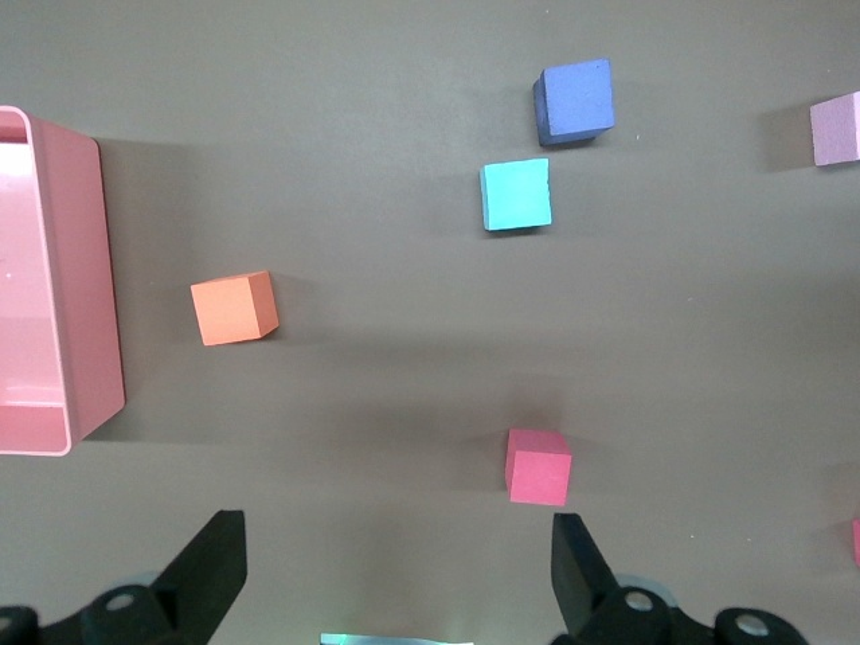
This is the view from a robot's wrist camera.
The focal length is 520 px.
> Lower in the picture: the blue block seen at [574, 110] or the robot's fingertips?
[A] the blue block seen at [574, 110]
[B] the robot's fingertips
B
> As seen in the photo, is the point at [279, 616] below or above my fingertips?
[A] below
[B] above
A
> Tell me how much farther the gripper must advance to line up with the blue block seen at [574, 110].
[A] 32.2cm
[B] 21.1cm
A
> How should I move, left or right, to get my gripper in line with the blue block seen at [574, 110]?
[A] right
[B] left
A
